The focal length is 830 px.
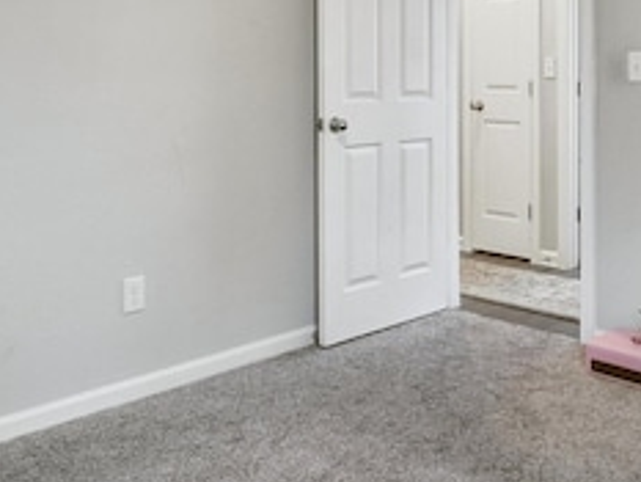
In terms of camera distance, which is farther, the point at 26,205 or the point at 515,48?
the point at 515,48

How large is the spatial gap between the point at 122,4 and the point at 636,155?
6.51 feet

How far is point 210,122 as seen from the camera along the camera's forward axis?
3.18 meters

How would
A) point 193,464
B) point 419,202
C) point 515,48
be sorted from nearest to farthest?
point 193,464, point 419,202, point 515,48

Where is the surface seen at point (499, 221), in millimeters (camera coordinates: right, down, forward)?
(1134, -128, 5131)

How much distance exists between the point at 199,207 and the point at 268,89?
55 cm

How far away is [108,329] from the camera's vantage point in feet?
9.96

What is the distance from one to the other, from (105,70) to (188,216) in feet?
2.01

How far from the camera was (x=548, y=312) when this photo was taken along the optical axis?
394 centimetres

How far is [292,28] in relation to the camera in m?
3.37

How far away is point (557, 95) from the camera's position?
4.69m

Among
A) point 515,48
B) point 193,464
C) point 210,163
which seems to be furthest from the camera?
point 515,48

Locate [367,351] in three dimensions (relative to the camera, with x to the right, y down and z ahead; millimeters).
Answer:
(207, 439, 3485)

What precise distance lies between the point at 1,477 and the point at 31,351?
0.43 m

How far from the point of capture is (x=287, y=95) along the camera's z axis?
3.39 m

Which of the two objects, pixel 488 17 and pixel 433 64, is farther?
pixel 488 17

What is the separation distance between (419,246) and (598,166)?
95cm

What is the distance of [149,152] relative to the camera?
3.04 metres

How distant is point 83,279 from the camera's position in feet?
9.68

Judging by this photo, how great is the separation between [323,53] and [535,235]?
85.3 inches

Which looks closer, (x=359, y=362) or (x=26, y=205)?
(x=26, y=205)

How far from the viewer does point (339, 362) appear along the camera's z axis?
3371 mm

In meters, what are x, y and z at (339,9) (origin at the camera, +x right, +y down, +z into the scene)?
(0.08, -0.96, 3.34)
